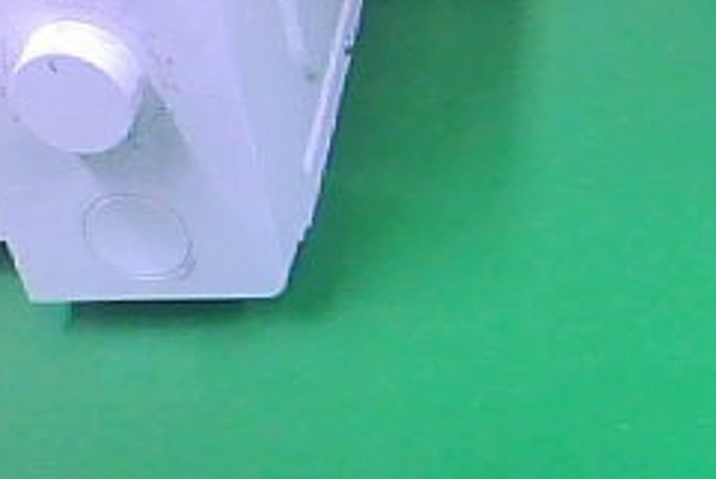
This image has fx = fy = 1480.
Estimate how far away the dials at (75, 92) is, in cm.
46.2
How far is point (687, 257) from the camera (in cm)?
54.8
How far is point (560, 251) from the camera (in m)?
0.554
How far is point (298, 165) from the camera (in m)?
0.527
